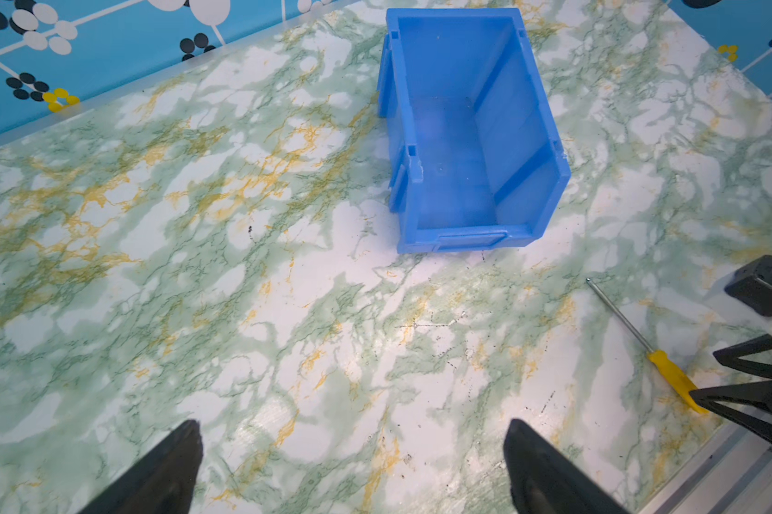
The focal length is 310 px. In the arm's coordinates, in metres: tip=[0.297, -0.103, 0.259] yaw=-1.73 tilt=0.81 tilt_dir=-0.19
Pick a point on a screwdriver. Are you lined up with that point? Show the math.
Screwdriver: pixel (672, 374)
Going straight down, the gripper lands at: (335, 396)
Offset right in the image: about 0.372 m
Offset up in the image: about 0.018 m
Image right, in the arm's axes = (cos(yaw), sin(yaw)) = (cos(-1.73), sin(-1.73)) = (-0.159, -0.987)
Image up, in the arm's axes = (-sin(yaw), cos(yaw)) = (0.987, -0.159)
Move = offset right * image right + offset up * image up = 0.372 * (-0.159, -0.987) + 0.018 * (0.987, -0.159) = (-0.041, -0.370) m
Goal = tip + move = (0.297, -0.103) + (-0.041, -0.370) = (0.256, -0.473) m
Length of the move = sqrt((-0.041)^2 + (-0.370)^2) = 0.372 m
Lined up (within 0.02 m)? 0.372 >= 0.02, so no
